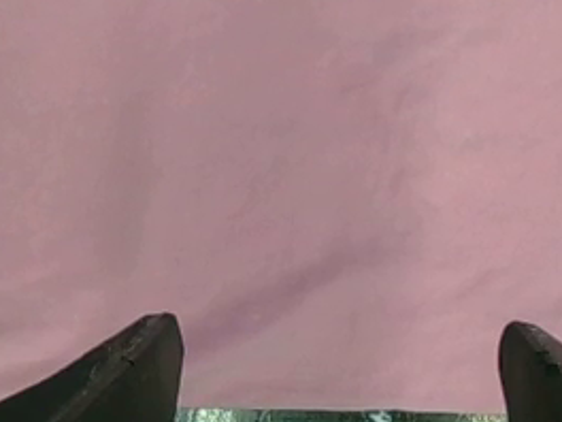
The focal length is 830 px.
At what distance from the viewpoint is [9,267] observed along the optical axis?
306 millimetres

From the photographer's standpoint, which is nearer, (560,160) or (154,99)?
(154,99)

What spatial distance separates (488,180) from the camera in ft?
1.182

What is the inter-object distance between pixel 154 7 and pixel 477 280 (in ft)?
0.577

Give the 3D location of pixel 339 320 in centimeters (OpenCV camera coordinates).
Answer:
(2.4, 4.5, 34.1)

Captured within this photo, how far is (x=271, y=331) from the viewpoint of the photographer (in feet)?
1.092

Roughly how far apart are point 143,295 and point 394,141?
0.395 ft

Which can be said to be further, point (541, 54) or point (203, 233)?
point (541, 54)

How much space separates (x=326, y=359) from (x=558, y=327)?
4.43 inches

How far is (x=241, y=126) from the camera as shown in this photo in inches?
12.99

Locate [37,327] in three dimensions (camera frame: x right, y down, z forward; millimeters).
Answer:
(-88, 42, 308)

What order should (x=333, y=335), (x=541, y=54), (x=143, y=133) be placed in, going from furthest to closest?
(x=541, y=54) → (x=333, y=335) → (x=143, y=133)

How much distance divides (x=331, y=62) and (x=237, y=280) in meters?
0.096

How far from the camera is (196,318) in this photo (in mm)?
324

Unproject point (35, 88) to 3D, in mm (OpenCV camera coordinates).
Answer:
(-88, -44, 309)

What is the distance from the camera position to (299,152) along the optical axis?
13.24 inches

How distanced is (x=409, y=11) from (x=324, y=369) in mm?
154

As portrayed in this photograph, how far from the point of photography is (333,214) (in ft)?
1.116

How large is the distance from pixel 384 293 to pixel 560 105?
12.0 centimetres

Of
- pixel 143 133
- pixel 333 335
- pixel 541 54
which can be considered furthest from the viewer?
pixel 541 54

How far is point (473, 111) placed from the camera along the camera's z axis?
358mm

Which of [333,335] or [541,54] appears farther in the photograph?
[541,54]

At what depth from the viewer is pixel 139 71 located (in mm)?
319
